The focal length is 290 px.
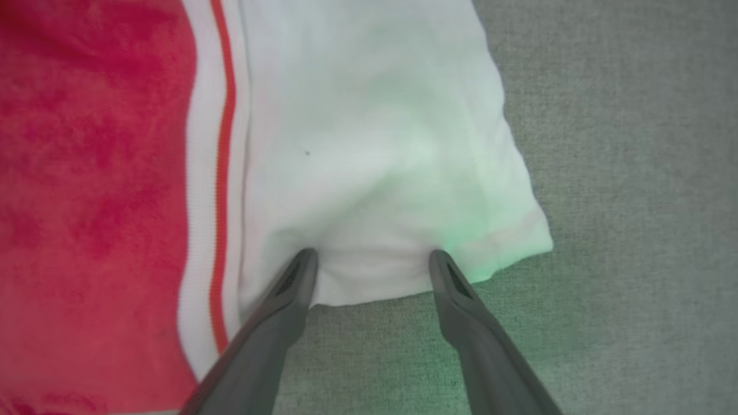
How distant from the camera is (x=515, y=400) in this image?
0.058 meters

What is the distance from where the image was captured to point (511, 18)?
10.9 cm

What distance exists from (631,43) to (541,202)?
0.076 metres

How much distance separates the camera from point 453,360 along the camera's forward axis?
10.7 cm

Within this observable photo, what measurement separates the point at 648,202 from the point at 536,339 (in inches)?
2.80

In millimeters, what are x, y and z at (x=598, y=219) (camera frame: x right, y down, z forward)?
(90, 5, 112)

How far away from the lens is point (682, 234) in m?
0.113

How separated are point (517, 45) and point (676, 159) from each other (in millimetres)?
81

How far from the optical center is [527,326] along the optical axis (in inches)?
4.36

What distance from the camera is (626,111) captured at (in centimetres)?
11.1

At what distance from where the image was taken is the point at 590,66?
0.111m

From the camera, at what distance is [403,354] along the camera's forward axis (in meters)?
0.106

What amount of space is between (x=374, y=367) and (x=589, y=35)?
0.153 m

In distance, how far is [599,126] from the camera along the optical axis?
0.111 meters

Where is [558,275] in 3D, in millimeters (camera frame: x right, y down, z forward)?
(73, 26, 111)

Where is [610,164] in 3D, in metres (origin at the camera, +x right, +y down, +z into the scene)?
(0.095, -0.017, 0.111)

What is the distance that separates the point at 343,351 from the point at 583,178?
113mm

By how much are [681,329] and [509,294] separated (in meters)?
0.079
